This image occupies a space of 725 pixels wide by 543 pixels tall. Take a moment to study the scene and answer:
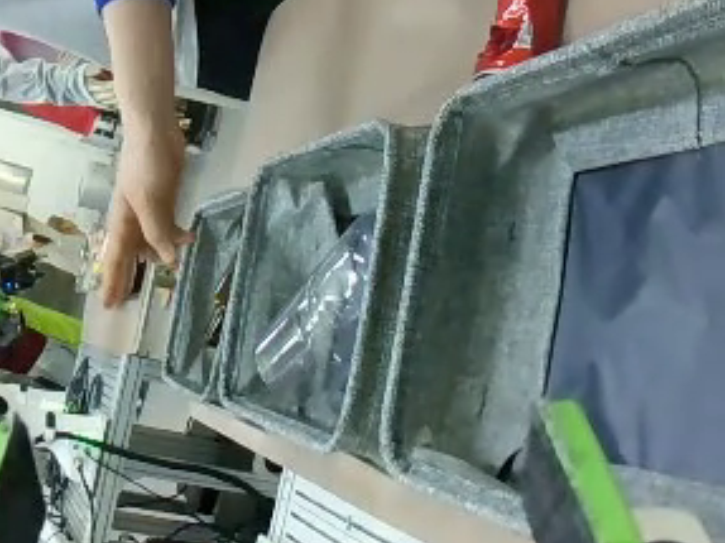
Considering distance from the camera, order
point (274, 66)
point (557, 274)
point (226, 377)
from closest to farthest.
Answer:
point (557, 274), point (226, 377), point (274, 66)

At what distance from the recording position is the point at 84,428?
233.4cm

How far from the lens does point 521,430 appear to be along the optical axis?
0.512 metres

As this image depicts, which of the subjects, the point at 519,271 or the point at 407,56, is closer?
the point at 519,271

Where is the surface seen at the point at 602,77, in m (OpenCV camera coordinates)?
(0.122, -0.095, 0.441)

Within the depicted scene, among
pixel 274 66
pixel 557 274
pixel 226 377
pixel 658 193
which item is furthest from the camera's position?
pixel 274 66

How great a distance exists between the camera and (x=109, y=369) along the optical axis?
8.232ft

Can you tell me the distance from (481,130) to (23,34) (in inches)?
38.16

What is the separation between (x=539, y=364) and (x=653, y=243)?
10.4 cm

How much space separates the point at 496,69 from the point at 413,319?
18.3 centimetres

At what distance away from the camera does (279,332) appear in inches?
29.80

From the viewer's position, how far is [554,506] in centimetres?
13.6

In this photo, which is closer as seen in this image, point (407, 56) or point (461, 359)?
point (461, 359)

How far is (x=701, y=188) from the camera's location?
0.431 metres

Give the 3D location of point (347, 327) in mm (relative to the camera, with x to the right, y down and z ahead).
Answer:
(-12, 47, 760)

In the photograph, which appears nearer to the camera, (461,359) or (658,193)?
(658,193)

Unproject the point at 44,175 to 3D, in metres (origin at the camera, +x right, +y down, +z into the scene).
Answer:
(-1.909, -0.564, 5.213)

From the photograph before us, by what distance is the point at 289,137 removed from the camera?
1092 millimetres

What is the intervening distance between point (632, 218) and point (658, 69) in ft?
0.280

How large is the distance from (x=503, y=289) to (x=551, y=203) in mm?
59

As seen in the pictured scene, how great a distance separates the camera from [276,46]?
1230 mm

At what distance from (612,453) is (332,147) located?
33.5 cm

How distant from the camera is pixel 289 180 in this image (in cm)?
82.4
